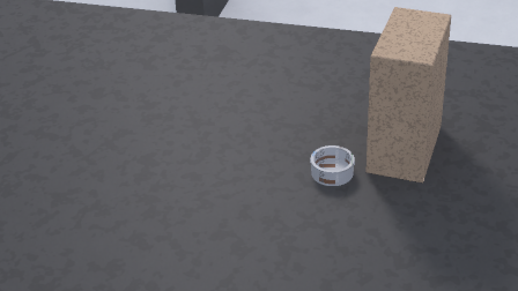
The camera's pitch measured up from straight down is 53 degrees.
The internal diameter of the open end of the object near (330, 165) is 3.1 cm.
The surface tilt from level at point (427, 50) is 0 degrees.
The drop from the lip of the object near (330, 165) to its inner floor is 1.1 cm.
